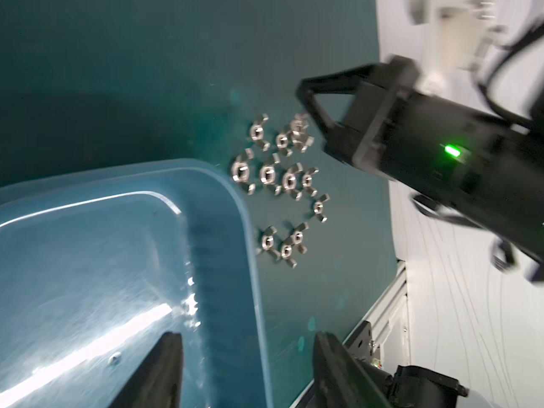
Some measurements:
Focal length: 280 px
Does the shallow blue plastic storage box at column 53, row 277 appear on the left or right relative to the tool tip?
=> Left.
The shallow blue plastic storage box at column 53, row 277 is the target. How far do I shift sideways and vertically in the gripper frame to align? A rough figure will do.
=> Left 0.12 meters, down 0.03 meters.
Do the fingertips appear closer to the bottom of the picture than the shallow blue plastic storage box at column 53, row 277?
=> Yes.
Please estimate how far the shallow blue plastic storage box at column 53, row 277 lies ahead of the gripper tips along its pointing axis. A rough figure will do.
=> Approx. 0.06 meters.
